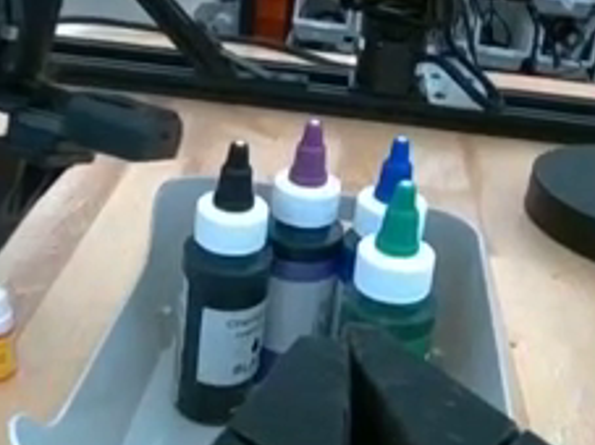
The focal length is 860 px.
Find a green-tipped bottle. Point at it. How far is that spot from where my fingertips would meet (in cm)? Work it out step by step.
Where the fingertips would meet: at (345, 356), depth ≈ 10.9 cm
Green-tipped bottle: at (389, 302), depth ≈ 29.2 cm
Ahead = object depth - fingertip depth = 29.2 - 10.9 = 18.3 cm
Right of the fingertips ≈ 3.3 cm
Down from the fingertips ≈ 1.3 cm
Total distance = sqrt(ahead^2 + right^2 + down^2) = sqrt(18.3^2 + 3.3^2 + 1.3^2) = 18.6 cm
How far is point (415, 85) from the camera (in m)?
0.700
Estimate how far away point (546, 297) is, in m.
0.472
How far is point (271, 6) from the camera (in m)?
2.513
